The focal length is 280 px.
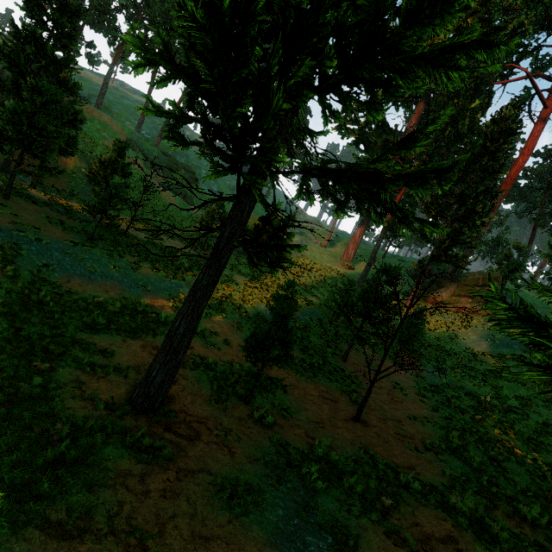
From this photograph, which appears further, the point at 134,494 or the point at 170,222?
the point at 170,222

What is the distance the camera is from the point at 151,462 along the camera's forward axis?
502 centimetres

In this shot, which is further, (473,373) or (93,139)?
(93,139)

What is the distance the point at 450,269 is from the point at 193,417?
39132mm

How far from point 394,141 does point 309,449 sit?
122 ft

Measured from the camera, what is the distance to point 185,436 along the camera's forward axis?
248 inches

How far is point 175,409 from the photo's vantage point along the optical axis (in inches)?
285

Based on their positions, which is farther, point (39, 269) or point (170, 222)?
point (170, 222)

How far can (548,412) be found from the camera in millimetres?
14281

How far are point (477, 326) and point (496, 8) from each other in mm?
34118

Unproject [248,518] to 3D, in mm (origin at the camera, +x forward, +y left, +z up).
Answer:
(4656, 458, -4096)

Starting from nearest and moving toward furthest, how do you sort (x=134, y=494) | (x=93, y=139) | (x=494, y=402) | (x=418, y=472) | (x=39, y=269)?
(x=134, y=494), (x=418, y=472), (x=39, y=269), (x=494, y=402), (x=93, y=139)

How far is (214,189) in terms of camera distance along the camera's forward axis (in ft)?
209

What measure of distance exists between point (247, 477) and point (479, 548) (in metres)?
4.94

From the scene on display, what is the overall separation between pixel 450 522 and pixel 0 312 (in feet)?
41.7

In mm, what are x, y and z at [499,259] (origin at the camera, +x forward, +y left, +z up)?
(37469, -30385, 2283)

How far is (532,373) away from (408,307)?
868 centimetres

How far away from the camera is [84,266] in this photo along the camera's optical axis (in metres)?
13.1

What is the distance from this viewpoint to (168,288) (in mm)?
15938

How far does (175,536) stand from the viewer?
3.85 m

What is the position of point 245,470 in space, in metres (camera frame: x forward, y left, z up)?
(5.91, 0.66, -4.16)

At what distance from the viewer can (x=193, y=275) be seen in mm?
19047

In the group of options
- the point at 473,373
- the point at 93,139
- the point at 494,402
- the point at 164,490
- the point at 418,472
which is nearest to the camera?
the point at 164,490
